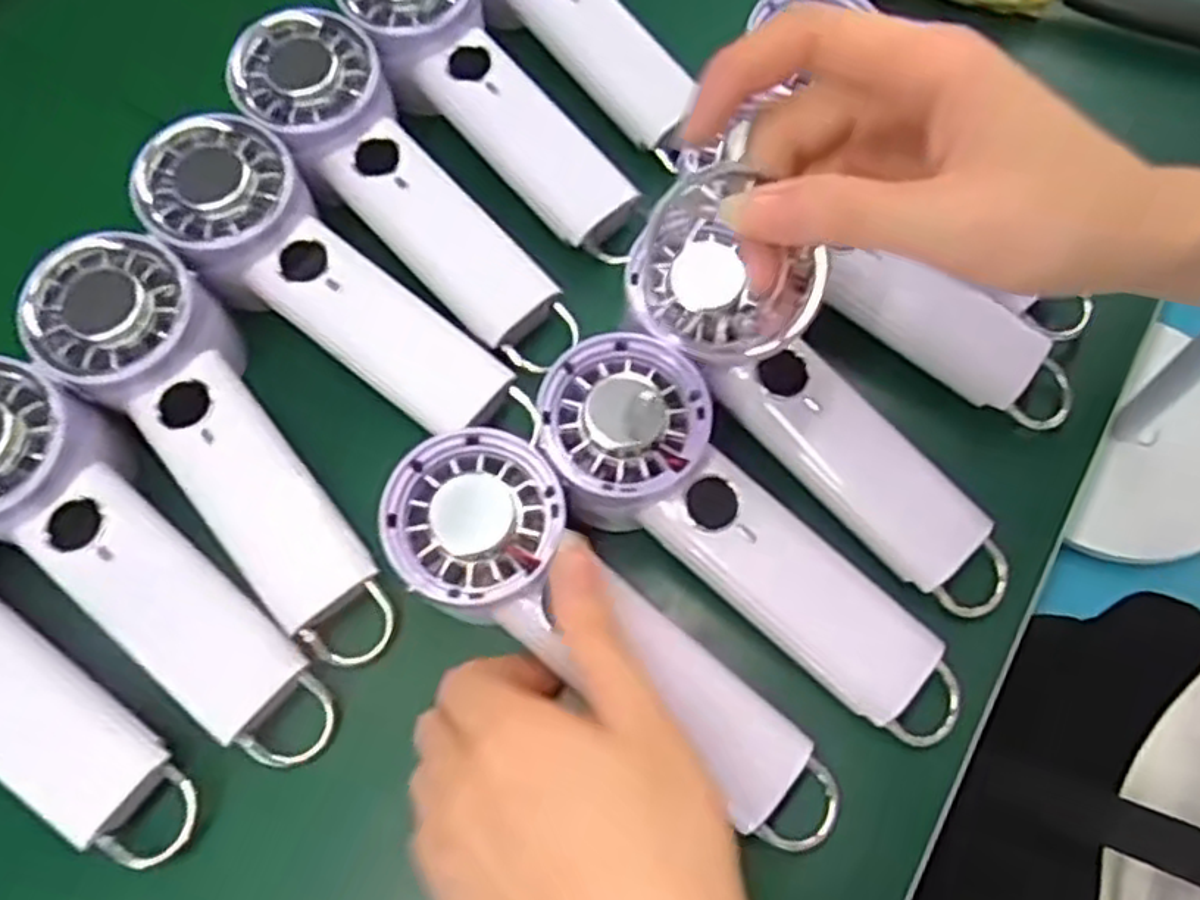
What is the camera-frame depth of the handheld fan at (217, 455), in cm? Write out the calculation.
Opposite edges: (51, 251), (396, 623)
Physical span across the view: about 20.3 cm
Span in pixels = sqrt((396 - 51)^2 + (623 - 251)^2) = 507 px
Focal length: about 910 px
Depth = focal length * physical span / span in pixels = 910 * 20.3 / 507 = 36.4 cm
